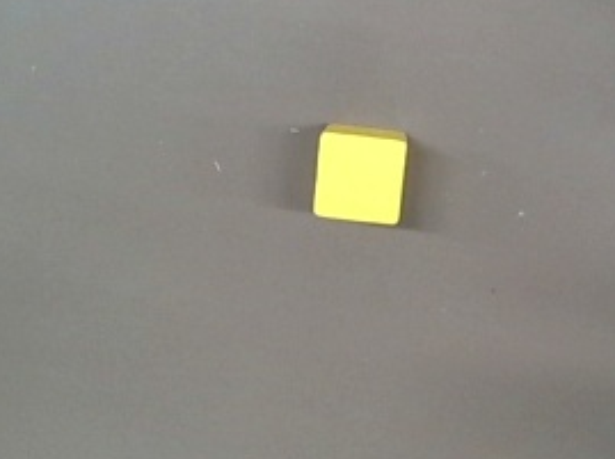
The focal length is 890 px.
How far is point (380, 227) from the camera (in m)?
0.565
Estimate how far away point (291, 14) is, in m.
0.544
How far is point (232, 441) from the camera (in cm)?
59.3
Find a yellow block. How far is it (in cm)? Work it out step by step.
Pixel: (362, 179)
Opposite edges: (355, 223), (364, 129)
Apparent size = sqrt((364 - 355)**2 + (223 - 129)**2) = 94 px
Real size ~ 5.4 cm
Distance = focal length * real size / apparent size = 890 * 5.4 / 94 = 51.1 cm
